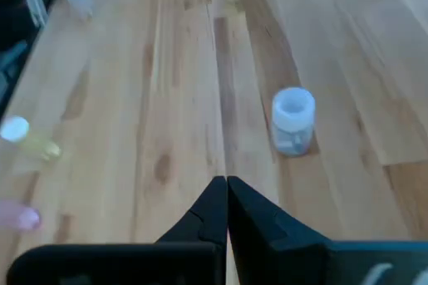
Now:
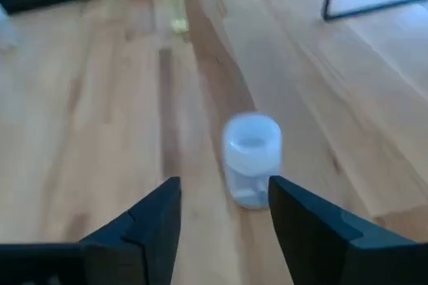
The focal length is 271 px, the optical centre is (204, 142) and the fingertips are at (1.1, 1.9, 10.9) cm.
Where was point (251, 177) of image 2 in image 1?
[291, 133]
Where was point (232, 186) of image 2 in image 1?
[275, 138]
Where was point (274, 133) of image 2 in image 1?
[310, 103]
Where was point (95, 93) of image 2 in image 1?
[164, 59]
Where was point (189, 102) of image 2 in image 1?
[242, 69]
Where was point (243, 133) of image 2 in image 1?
[287, 103]
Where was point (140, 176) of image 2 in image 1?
[206, 128]
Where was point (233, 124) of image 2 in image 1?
[280, 95]
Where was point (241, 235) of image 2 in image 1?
[281, 175]
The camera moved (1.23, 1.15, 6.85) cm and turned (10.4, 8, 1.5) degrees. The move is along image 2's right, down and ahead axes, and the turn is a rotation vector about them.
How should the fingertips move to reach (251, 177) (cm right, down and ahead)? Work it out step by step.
Match in image 1: (291, 133)
Lens distortion: small
Corrected for the turn = (291, 133) rotated by (-10.4, -8, -1.5) degrees = (252, 180)
Shift in y = 180 - 177 = 3 px, too small to triangulate
Depth by eye ≈ 15.1 cm
Right of the camera = (x - centre x) · depth / focal length = (251 - 204) · 15.1 / 271 = 2.6 cm
Down from the camera = (y - centre y) · depth / focal length = (177 - 142) · 15.1 / 271 = 2.0 cm
From the fingertips = (right, down, depth) - fingertips = (2.6, 2.0, 15.1) - (1.1, 1.9, 10.9) = (1.5, 0.1, 4.2) cm
If I closed now, would that point be between the fingertips? no
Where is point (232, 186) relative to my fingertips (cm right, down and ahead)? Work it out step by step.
Match in image 1: (275, 138)
Lens distortion: small
Corrected for the turn = (275, 138) rotated by (-10.4, -8, -1.5) degrees = (237, 186)
Shift in x = 237 - 232 = 5 px, too small to triangulate
Depth by eye ≈ 17.5 cm
Right of the camera = (x - centre x) · depth / focal length = (232 - 204) · 17.5 / 271 = 1.8 cm
Down from the camera = (y - centre y) · depth / focal length = (186 - 142) · 17.5 / 271 = 2.8 cm
From the fingertips = (right, down, depth) - fingertips = (1.8, 2.8, 17.5) - (1.1, 1.9, 10.9) = (0.7, 0.9, 6.6) cm
If I closed now, would that point be between the fingertips? no
